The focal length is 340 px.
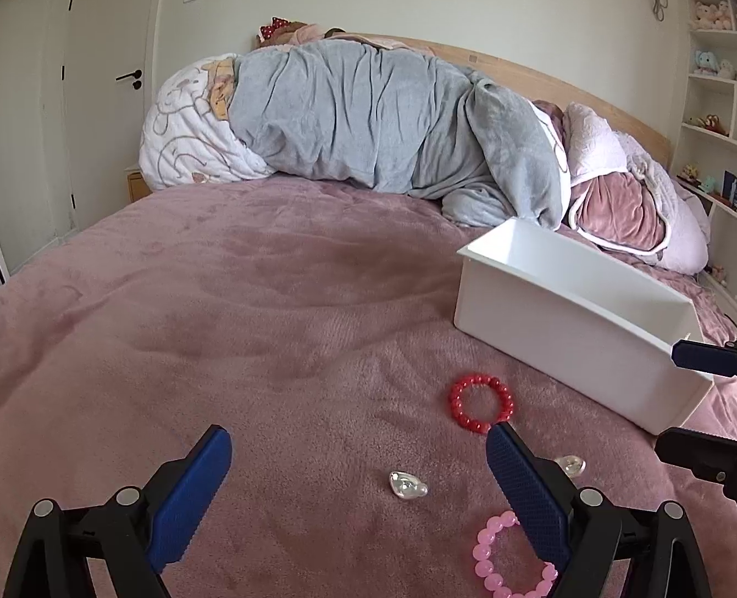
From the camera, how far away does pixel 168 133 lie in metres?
0.640

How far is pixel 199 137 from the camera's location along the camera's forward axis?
656 millimetres

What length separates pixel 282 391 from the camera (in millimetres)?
269

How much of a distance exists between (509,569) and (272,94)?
0.896 m

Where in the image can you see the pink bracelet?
(512, 566)

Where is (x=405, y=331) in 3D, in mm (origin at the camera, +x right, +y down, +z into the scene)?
(40, 35, 363)

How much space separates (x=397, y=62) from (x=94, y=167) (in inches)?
74.04

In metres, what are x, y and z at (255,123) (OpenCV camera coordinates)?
(-0.255, -0.415, 0.680)

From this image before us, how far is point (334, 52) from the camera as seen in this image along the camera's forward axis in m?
0.702

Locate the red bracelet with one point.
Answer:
[480,402]

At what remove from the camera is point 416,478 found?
21.3cm

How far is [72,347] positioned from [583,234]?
41.72 inches

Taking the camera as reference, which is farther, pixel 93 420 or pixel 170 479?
pixel 93 420

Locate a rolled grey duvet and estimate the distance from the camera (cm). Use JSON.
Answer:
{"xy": [380, 121], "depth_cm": 72.9}

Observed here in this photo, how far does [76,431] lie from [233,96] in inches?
29.73

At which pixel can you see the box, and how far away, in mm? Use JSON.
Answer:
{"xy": [561, 319], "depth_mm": 281}

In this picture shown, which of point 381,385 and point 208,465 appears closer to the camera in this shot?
point 208,465

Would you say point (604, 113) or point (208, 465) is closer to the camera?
point (208, 465)

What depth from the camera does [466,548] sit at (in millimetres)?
168

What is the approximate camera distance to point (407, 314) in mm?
389

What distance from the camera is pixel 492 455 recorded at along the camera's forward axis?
102mm
